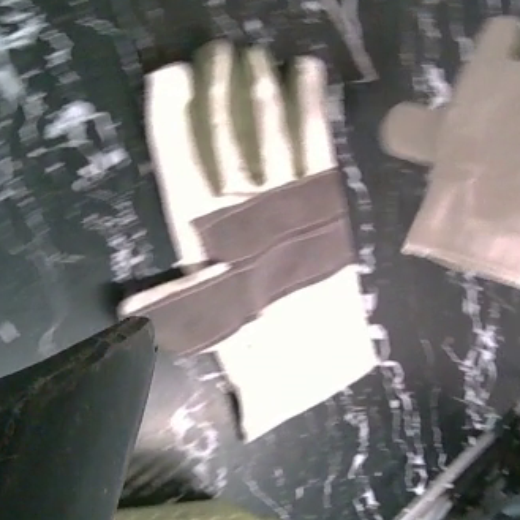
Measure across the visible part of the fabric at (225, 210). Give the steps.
Real size ~ 25.3 cm
Edges: (198, 53), (263, 431)
Size in the image = sqrt((263 - 198)**2 + (431 - 53)**2) = 384 px
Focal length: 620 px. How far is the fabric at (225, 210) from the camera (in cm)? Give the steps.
Depth = focal length * real size / size in the image = 620 * 25.3 / 384 = 40.8 cm
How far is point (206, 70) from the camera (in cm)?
36.7
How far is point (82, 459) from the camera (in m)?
0.110
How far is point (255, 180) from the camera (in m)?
0.402
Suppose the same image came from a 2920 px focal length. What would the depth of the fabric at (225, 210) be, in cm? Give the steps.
Depth = focal length * real size / size in the image = 2920 * 25.3 / 384 = 192.4 cm
